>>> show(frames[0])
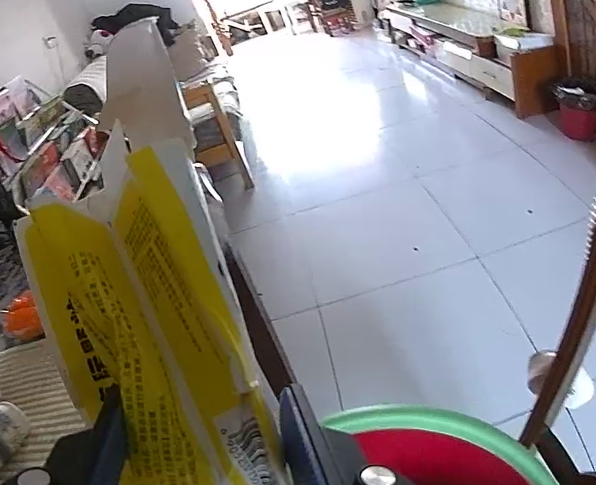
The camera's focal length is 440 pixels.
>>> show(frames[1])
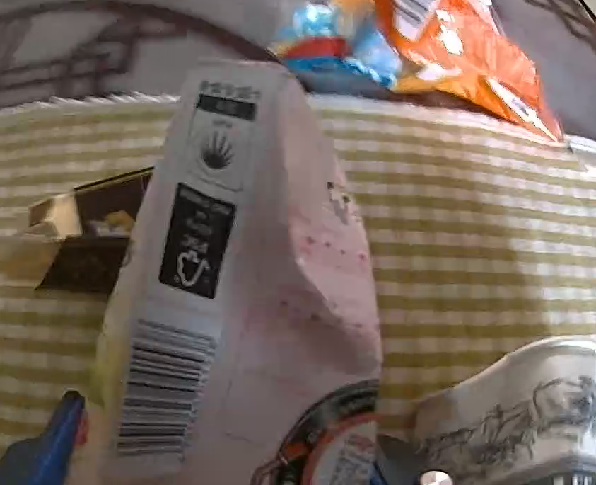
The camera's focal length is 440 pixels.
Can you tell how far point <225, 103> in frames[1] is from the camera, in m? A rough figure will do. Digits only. 0.1
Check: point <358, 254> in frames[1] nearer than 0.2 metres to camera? Yes.
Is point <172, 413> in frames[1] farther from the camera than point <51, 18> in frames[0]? No.
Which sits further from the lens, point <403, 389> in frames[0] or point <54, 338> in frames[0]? point <403, 389> in frames[0]
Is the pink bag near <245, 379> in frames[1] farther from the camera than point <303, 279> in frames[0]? No.
